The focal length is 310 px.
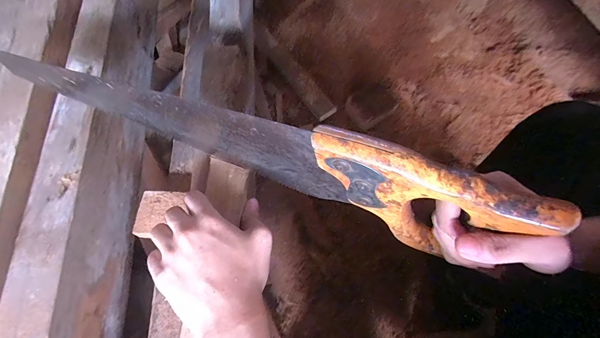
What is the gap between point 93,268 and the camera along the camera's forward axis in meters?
0.352

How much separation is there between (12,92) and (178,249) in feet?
1.178

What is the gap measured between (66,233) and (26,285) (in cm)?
5.4

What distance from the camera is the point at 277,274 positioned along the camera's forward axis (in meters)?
0.664

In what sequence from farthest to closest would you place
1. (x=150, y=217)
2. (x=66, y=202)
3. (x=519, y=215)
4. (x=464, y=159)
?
(x=464, y=159)
(x=150, y=217)
(x=66, y=202)
(x=519, y=215)

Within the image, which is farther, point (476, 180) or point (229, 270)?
point (229, 270)

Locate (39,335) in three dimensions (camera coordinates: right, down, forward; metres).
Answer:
(-0.232, 0.147, 0.274)

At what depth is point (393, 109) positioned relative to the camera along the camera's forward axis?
0.880m

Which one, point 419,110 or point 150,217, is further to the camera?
point 419,110

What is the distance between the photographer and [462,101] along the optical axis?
2.884 feet

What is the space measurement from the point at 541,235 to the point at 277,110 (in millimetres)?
747

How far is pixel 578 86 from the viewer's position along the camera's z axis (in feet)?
3.052

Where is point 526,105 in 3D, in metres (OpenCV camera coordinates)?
(0.628, -0.175, 0.873)

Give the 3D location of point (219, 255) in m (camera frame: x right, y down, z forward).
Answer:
(-0.064, 0.068, 0.246)

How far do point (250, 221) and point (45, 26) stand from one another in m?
0.445

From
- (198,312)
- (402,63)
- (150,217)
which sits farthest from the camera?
(402,63)

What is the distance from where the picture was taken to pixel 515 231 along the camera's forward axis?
0.696ft

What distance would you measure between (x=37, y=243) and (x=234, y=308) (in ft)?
0.779

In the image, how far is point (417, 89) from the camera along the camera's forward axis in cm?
91.0

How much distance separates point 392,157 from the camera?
20.8 cm

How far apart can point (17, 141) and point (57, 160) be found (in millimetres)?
61

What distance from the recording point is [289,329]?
62.1 cm
